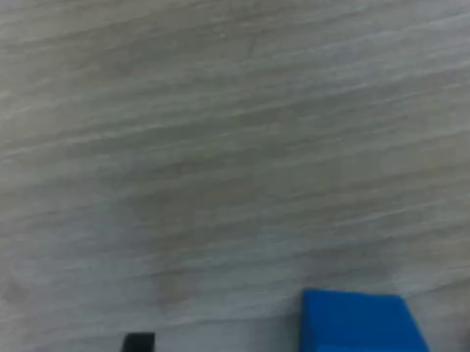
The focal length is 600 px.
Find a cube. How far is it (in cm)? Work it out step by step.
Position in the image: (363, 335)
Opposite edges: (299, 330), (419, 330)
Size in pixels = 419 - 299 = 120 px
True size ≈ 2.9 cm
Depth = focal length * true size / size in pixels = 600 * 2.9 / 120 = 14.5 cm
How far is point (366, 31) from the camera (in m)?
0.141
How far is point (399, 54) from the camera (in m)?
0.142
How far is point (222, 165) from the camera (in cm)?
15.2
